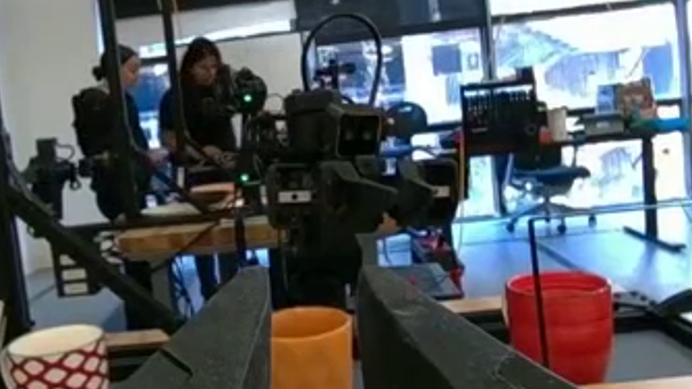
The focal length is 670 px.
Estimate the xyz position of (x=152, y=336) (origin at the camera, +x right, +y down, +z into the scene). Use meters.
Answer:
(-0.245, 0.178, 0.822)

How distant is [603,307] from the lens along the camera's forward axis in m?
0.608

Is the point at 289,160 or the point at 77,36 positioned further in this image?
the point at 77,36

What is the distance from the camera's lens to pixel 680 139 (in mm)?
4775

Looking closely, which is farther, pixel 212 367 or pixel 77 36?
pixel 77 36

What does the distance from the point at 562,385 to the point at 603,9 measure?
5311 mm

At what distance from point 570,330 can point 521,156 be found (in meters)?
3.878

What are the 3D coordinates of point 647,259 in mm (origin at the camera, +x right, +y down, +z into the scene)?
(1645, 361, 3910)

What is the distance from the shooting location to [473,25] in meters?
4.933

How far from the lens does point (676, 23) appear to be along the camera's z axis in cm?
493.3

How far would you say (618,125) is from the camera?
440.3 cm

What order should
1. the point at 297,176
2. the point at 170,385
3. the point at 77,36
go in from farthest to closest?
the point at 77,36, the point at 297,176, the point at 170,385

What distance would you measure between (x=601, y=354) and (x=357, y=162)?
0.272 meters

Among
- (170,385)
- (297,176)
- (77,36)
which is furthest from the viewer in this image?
(77,36)

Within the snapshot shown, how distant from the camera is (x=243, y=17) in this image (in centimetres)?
485.7

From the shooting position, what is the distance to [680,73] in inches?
194.82

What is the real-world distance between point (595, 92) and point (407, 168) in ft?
14.626

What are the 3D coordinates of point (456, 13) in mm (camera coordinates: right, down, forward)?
(772, -1297, 4922)

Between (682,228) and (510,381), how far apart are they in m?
4.895

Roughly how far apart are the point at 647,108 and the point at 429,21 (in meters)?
1.541

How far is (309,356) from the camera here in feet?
1.800

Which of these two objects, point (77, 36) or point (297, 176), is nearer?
point (297, 176)

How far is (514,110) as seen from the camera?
4297 millimetres
